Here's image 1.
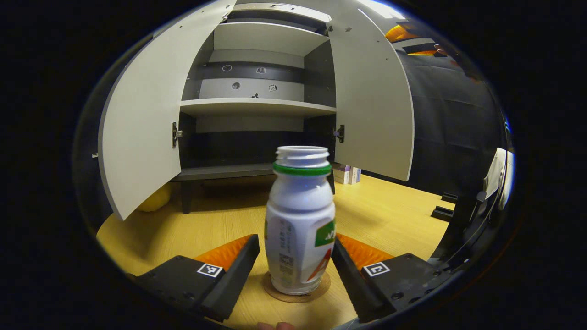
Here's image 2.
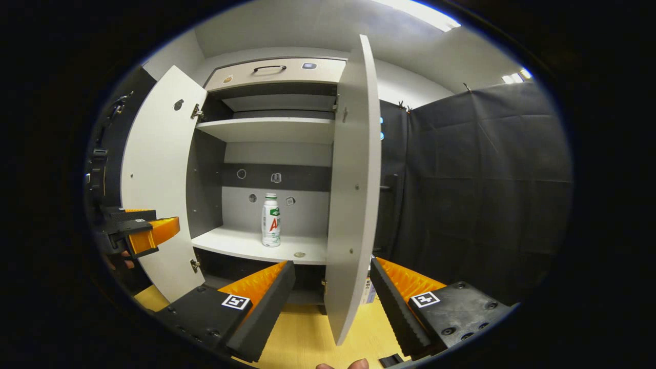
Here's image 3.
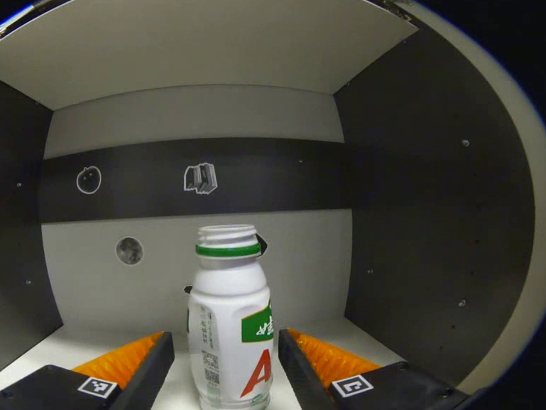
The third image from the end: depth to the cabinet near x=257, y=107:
40 centimeters
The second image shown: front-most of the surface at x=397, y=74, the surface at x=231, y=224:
the surface at x=231, y=224
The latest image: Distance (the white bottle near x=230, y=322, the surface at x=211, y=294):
2 centimeters
